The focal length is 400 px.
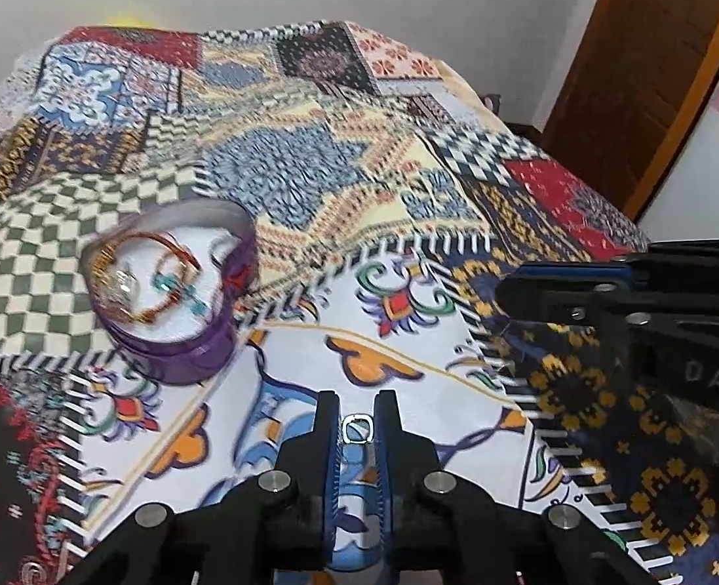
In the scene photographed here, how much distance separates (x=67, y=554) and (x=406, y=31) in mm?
1735

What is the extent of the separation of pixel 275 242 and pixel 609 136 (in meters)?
1.930

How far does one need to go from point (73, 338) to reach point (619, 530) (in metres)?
0.267

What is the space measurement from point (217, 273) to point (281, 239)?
59 mm

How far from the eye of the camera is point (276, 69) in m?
0.605

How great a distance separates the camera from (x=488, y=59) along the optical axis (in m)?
1.599

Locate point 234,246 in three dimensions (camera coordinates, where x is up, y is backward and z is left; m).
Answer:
(0.023, -0.194, 0.062)

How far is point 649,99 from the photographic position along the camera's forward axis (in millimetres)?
1285

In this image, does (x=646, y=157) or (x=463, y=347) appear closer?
(x=463, y=347)

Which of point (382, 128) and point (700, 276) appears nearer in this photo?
point (700, 276)

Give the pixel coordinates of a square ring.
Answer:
(356, 427)

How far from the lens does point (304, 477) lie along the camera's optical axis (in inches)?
3.17

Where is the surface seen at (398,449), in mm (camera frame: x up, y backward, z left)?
(-37, -91, -9)

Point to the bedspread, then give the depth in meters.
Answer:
(292, 156), 0.286 meters

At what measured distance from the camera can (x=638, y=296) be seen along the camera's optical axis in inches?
4.20

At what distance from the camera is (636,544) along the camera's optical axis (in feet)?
0.313

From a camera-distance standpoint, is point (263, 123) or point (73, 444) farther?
point (263, 123)

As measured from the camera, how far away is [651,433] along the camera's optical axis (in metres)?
0.130

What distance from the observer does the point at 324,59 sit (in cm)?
62.5
